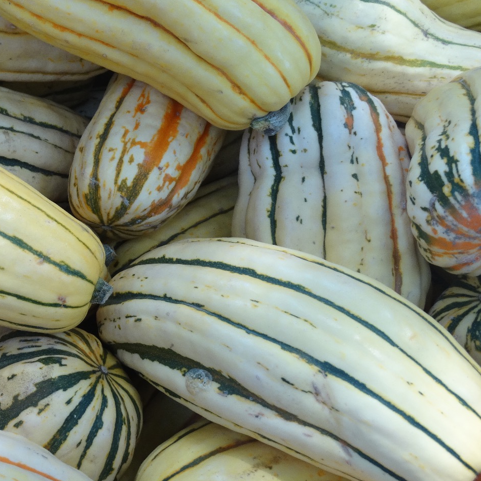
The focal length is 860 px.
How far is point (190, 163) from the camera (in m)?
0.47
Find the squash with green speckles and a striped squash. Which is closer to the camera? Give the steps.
Squash with green speckles: pixel (334, 187), depth ≈ 45.6 cm
Striped squash: pixel (50, 397), depth ≈ 41.2 cm
Compare the depths: 41.2 < 45.6
Answer: striped squash
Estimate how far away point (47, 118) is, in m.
0.51
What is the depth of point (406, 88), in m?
0.49
